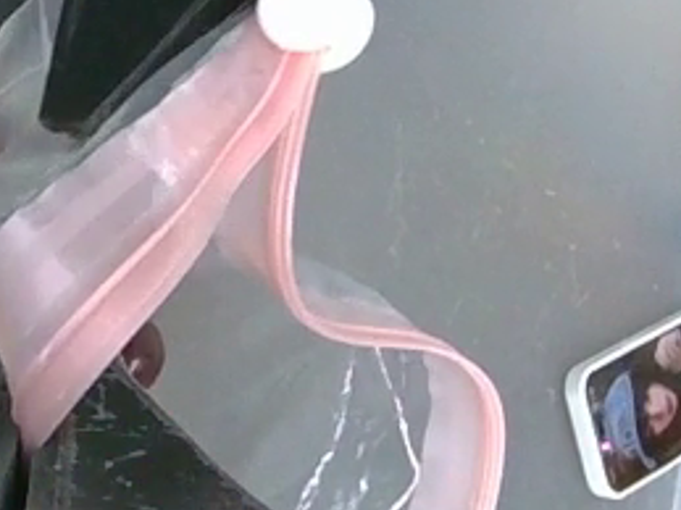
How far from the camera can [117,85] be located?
17.7 cm

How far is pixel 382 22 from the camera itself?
611mm

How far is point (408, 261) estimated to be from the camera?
1.974ft

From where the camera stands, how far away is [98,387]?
0.335 ft

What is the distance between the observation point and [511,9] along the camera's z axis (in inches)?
26.36

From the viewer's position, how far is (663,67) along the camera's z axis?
764 mm

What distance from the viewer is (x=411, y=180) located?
0.60 meters

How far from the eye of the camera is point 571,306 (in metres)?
0.69
